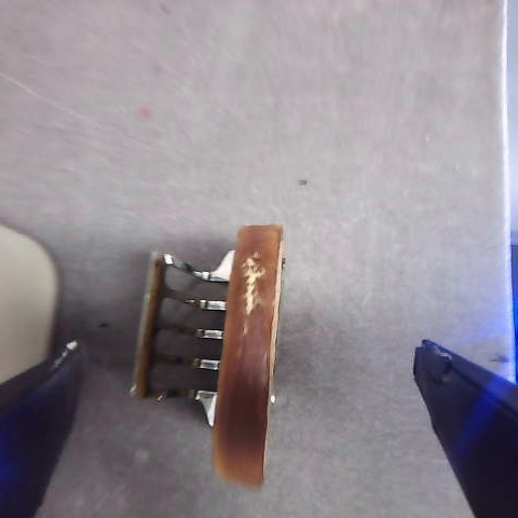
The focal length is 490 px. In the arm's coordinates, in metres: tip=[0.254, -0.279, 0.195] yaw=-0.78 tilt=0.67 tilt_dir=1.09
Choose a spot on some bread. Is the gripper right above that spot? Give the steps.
Bread: pixel (250, 357)
Spot straight below the gripper: (280, 367)
Error right in the image ≈ -0.010 m
Error up in the image ≈ 0.003 m
Image right, in the arm's axes = (cos(yaw), sin(yaw)) = (cos(-0.78), sin(-0.78)) = (0.711, -0.703)
Image up, in the arm's axes = (-sin(yaw), cos(yaw)) = (0.703, 0.711)
Move = error right × image right + error up × image up = -0.010 × (0.711, -0.703) + 0.003 × (0.703, 0.711) = (-0.005, 0.009) m
Target = tip + move = (0.254, -0.279) + (-0.005, 0.009) = (0.249, -0.270) m
Length of the move = √((-0.005)² + 0.009²) = 0.010 m
Lined up (within 0.02 m)? 0.010 < 0.02, so yes
